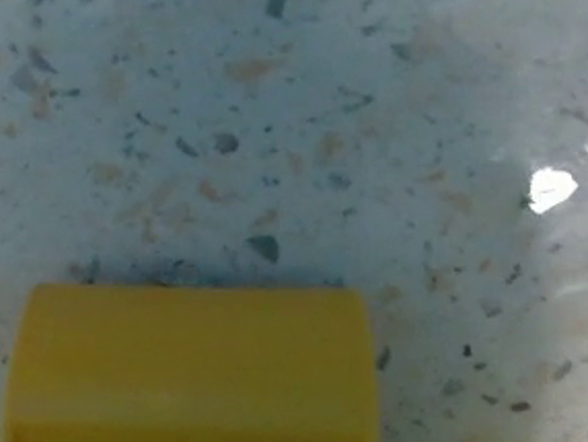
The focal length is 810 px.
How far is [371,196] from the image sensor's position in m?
0.08

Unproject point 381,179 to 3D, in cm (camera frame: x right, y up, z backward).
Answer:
(0.8, 0.4, -7.8)

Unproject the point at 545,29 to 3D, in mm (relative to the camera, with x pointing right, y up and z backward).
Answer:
(22, 17, -73)

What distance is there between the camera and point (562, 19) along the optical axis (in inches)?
2.87

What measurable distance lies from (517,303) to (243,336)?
0.03m

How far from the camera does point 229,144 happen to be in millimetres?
76

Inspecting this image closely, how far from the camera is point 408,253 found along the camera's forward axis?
81 mm

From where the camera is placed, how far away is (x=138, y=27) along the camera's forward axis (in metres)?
0.07

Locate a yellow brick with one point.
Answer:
(188,422)

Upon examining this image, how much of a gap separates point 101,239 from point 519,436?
0.05 metres

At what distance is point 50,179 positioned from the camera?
77 millimetres

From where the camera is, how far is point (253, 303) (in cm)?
7.5

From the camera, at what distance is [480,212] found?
8.0cm

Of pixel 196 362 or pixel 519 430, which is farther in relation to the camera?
pixel 519 430
